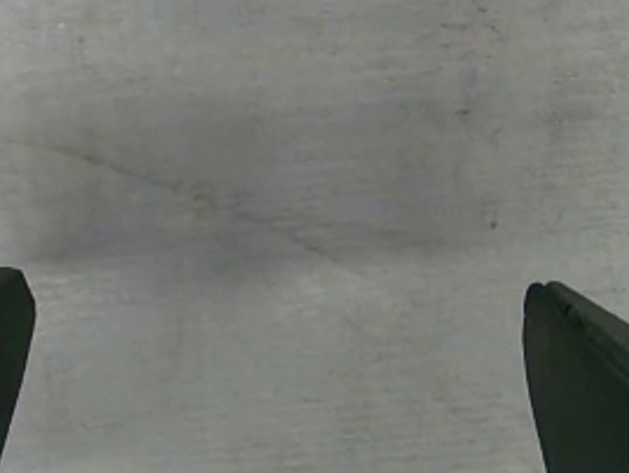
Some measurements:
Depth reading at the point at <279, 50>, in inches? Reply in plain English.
The camera's distance to the point at <279, 50> comes out to 7.3 inches.
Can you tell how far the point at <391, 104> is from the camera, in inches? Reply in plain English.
Seen from the camera, the point at <391, 104> lies at a depth of 7.5 inches.
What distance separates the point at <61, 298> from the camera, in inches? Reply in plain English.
Relative to the camera, the point at <61, 298> sits at a depth of 7.8 inches.
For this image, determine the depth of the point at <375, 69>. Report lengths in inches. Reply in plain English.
Along the camera's viewing axis, the point at <375, 69> is 7.4 inches out.
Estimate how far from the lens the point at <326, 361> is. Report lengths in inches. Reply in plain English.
The camera's distance to the point at <326, 361> comes out to 8.3 inches.
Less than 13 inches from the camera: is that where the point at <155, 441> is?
yep
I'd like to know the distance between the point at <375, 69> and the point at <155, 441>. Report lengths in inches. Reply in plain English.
The real-world distance between the point at <375, 69> and the point at <155, 441> is approximately 3.8 inches.
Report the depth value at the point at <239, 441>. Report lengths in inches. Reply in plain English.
Measured from the camera, the point at <239, 441> is 8.4 inches away.
